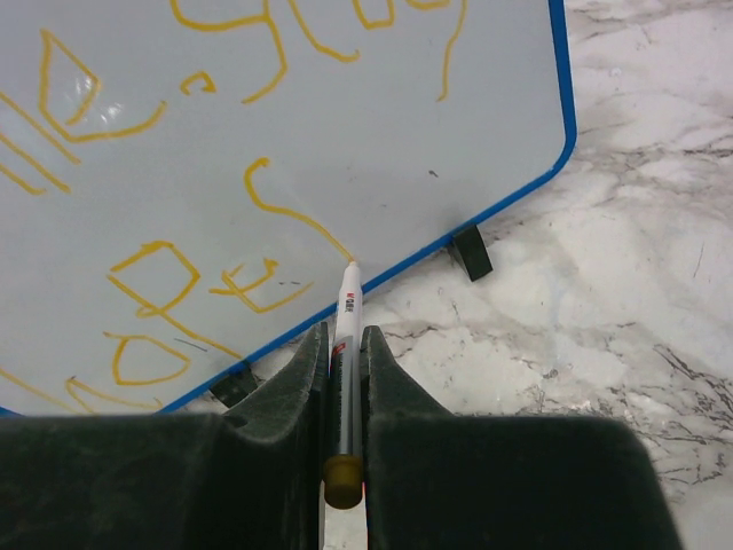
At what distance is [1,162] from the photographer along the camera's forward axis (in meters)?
0.138

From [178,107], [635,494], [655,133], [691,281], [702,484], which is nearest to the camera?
[635,494]

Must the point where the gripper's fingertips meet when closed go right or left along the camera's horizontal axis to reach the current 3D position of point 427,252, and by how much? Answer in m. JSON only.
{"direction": "right", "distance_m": 0.035}

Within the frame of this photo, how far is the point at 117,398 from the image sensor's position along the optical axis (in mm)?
222

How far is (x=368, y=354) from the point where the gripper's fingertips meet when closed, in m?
0.032

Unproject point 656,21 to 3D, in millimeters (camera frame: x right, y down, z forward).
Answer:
(170, -152, 263)

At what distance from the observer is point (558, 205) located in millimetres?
242

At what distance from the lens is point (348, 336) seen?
0.468ft

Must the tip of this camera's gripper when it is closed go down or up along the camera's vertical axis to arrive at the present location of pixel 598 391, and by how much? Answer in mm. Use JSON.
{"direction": "down", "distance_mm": 34}

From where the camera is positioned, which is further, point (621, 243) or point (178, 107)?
point (621, 243)

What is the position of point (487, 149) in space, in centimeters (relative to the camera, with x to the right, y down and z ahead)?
(5.0, -5.5, 19.3)

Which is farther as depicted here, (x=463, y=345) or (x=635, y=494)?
(x=463, y=345)

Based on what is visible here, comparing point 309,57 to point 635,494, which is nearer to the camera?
point 635,494

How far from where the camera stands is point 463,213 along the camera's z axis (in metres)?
0.214

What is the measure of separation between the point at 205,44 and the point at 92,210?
0.070 m

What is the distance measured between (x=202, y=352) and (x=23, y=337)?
0.235 feet

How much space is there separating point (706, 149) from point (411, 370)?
0.193 meters

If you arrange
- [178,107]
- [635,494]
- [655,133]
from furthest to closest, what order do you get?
1. [655,133]
2. [178,107]
3. [635,494]

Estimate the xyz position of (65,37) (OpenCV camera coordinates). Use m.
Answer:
(-0.083, -0.066, 0.122)

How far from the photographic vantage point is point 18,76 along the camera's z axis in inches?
4.91

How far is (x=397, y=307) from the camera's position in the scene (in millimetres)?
246

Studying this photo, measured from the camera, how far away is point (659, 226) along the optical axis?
8.91 inches

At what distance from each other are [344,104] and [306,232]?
2.18 inches

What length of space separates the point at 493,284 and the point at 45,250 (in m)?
0.199

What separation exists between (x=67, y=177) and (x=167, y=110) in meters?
0.041

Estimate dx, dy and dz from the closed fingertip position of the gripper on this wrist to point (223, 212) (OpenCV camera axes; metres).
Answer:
(-0.050, -0.045, 0.022)

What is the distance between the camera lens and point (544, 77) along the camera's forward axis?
0.582 ft
